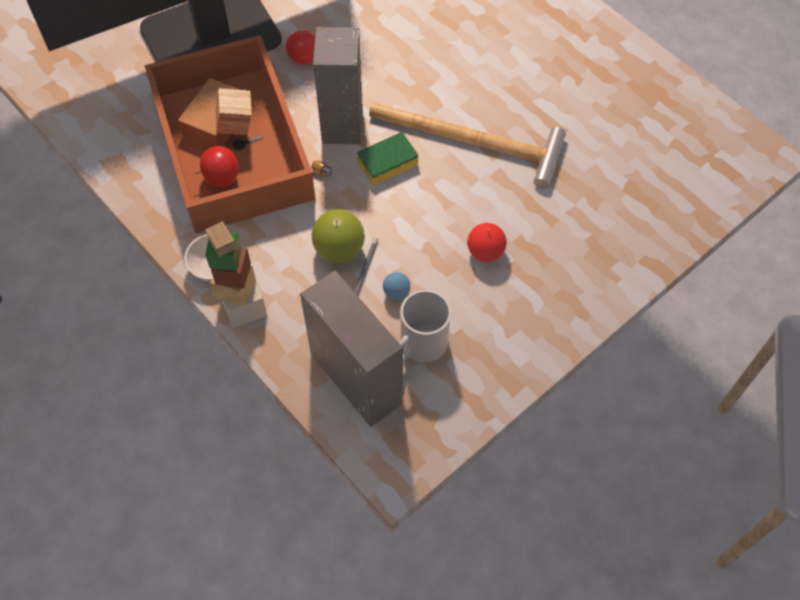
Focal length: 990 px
Prompt: Please tell me the depth of the pencil located at <366, 265> as seen from the camera. Reply in plain English.
Response: Approximately 5.0 ft.

Prompt: I'd like to know the distance between the sponge located at <387, 158> and the hammer located at <482, 139>. Reply in plain English.
Response: Estimated: 0.5 ft.

Prompt: Depth estimate for the sponge located at <387, 158>, please. Reply in plain English.
Response: Estimated at 5.3 ft.

